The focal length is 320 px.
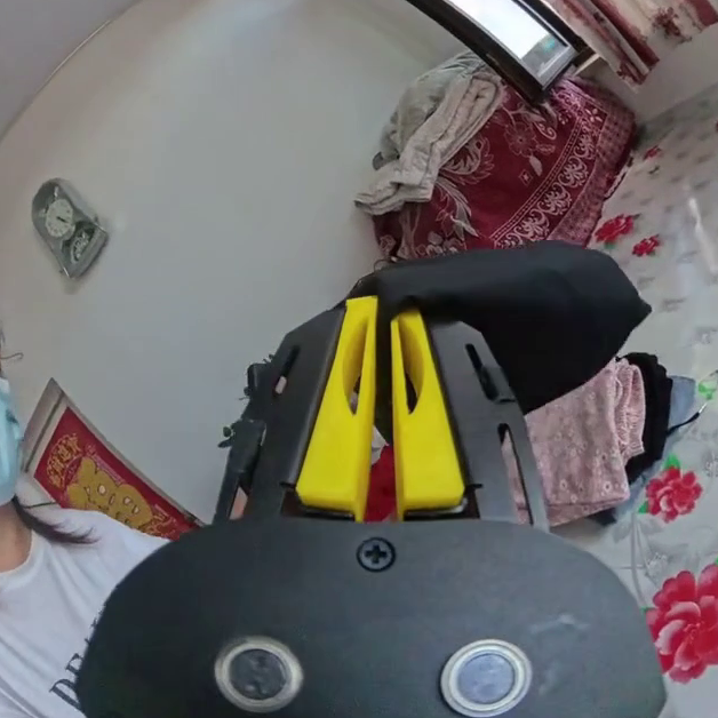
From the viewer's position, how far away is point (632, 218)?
66.4cm

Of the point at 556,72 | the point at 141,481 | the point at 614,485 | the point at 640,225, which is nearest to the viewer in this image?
the point at 614,485

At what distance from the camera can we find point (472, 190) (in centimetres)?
84.7

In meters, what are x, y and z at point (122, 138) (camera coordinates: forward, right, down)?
(1.036, -1.143, -0.983)

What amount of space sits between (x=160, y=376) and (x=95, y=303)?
1.577 feet

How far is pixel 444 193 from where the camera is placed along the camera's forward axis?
848 mm

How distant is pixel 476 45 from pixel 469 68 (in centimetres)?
10.8

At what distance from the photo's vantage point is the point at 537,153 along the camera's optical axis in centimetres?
83.1

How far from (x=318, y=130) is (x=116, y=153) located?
995mm

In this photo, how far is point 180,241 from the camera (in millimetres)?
1194

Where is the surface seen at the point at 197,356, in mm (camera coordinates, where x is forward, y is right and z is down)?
(1314, -708, 4)

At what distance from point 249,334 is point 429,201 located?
892 millimetres

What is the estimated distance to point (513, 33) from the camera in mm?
719

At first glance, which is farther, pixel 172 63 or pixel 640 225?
pixel 172 63

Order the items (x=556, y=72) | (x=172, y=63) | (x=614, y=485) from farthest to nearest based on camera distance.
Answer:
(x=172, y=63) → (x=556, y=72) → (x=614, y=485)

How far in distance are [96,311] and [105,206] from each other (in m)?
0.495

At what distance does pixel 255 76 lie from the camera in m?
1.051

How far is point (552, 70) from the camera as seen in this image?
745 mm

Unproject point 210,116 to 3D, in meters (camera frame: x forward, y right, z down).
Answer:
(1.076, -0.681, -1.054)

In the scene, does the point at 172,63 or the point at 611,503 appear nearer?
the point at 611,503

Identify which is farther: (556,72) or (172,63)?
(172,63)

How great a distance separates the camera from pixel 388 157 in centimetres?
113.9

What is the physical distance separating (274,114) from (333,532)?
1.558m
